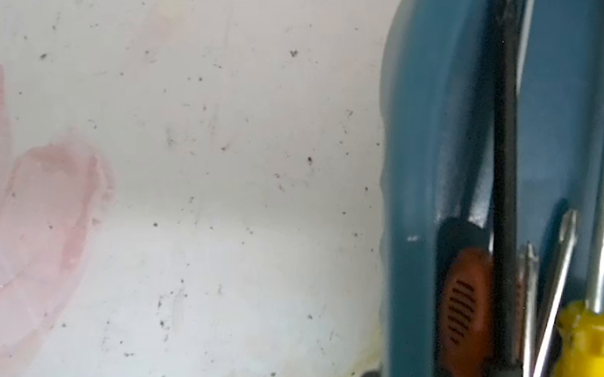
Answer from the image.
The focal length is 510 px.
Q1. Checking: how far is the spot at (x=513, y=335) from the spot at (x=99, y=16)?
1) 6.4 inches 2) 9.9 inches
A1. 1

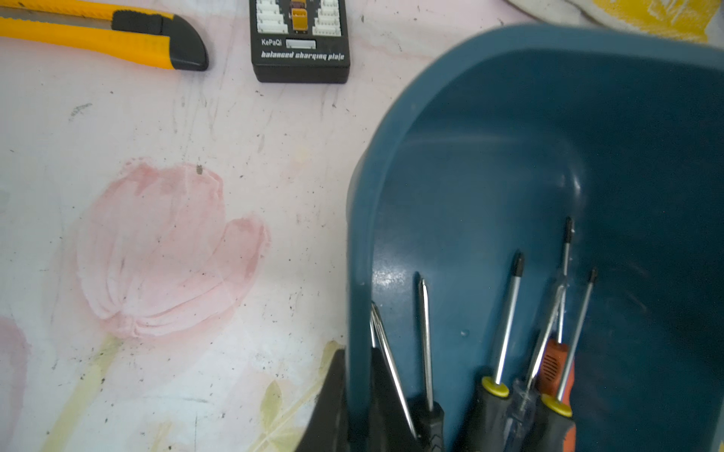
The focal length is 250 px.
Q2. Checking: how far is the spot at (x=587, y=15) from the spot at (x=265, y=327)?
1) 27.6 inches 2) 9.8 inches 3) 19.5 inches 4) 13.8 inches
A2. 4

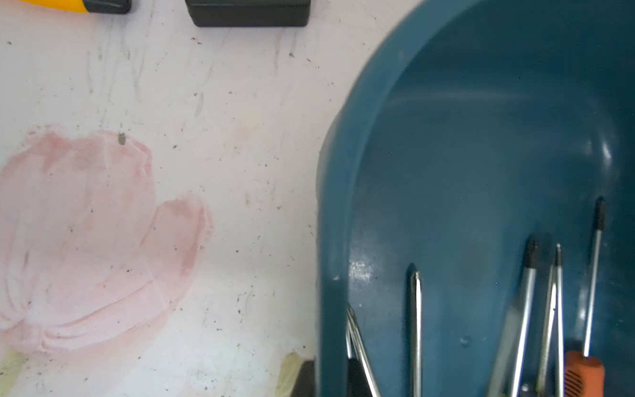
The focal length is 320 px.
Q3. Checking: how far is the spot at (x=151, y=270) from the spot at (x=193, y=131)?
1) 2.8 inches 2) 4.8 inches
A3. 1

